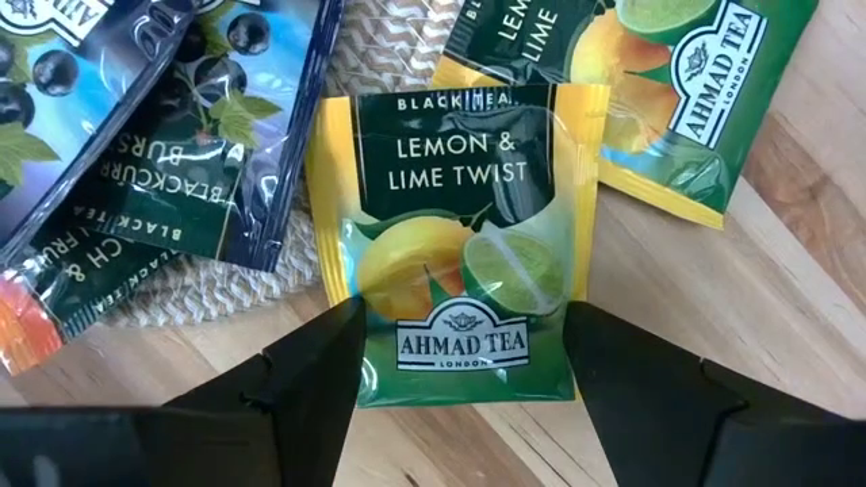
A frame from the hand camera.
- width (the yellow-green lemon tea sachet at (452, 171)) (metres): 0.060
